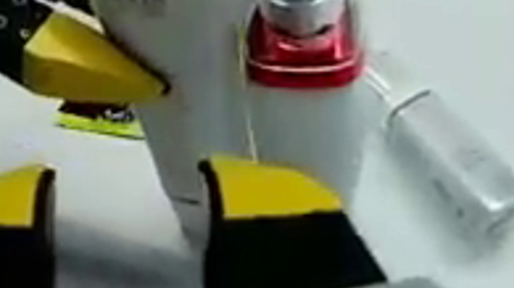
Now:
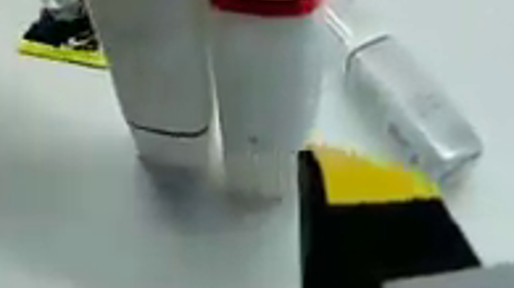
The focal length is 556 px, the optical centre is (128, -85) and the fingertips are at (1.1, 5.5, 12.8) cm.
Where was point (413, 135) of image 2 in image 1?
[458, 189]
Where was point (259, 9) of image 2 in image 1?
[299, 82]
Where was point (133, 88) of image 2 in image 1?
[172, 161]
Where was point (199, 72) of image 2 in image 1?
[239, 143]
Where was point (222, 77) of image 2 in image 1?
[263, 147]
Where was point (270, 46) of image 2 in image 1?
[310, 114]
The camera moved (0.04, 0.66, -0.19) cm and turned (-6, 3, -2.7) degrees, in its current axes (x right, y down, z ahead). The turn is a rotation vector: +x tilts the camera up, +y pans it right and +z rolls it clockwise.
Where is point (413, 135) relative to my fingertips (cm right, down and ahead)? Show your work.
Match in image 1: (458, 189)
Lens distortion: too large to triangulate
Depth by eye ≈ 20.7 cm
Right of the camera ≈ 12.5 cm
Down from the camera ≈ 9.6 cm
Offset = (right, down, depth) - fingertips = (12.5, 9.6, 20.7) - (1.1, 5.5, 12.8) = (11.4, 4.1, 7.9) cm
Between the fingers? no
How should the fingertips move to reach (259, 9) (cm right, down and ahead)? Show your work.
Match in image 1: (299, 82)
Lens distortion: too large to triangulate
Depth by eye ≈ 16.3 cm
Right of the camera ≈ 4.0 cm
Down from the camera ≈ 2.8 cm
Offset = (right, down, depth) - fingertips = (4.0, 2.8, 16.3) - (1.1, 5.5, 12.8) = (2.9, -2.7, 3.5) cm
Between the fingers? no
